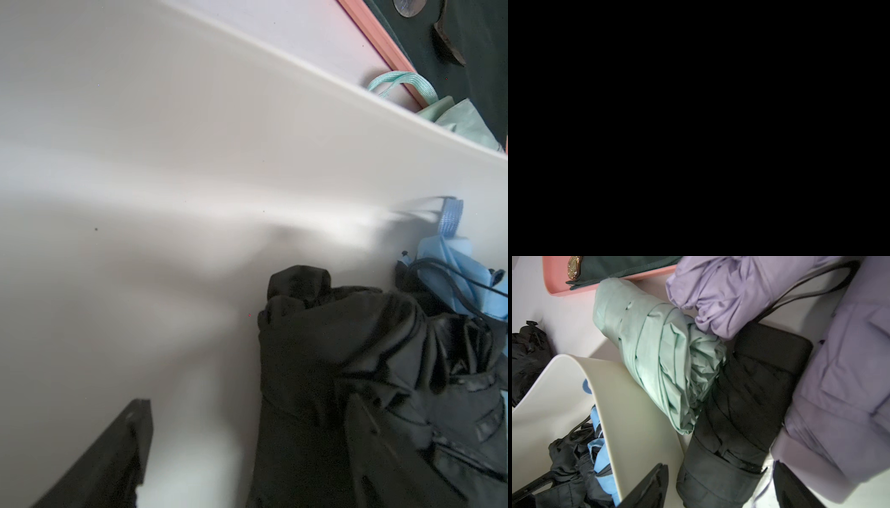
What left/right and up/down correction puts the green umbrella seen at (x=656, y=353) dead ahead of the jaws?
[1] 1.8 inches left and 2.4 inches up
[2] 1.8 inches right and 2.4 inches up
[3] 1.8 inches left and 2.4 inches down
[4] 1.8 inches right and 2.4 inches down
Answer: [1]
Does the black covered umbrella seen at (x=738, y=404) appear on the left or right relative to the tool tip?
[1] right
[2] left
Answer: [1]
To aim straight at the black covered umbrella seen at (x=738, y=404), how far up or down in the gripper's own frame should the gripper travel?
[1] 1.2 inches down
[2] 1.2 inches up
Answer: [2]
